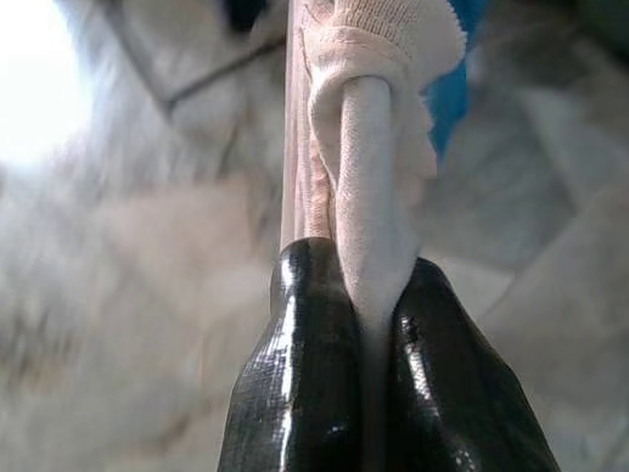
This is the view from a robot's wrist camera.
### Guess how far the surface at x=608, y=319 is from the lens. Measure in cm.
I'd estimate 82.5 centimeters.

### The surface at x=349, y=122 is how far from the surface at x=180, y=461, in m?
Roughly 0.830 meters.

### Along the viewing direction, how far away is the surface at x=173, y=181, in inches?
The surface at x=173, y=181 sits about 40.3 inches away.

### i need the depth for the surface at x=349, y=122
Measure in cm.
About 7.8 centimeters.

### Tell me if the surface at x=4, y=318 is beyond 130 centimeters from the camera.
no

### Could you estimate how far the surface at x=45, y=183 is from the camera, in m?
That's 1.068 meters.

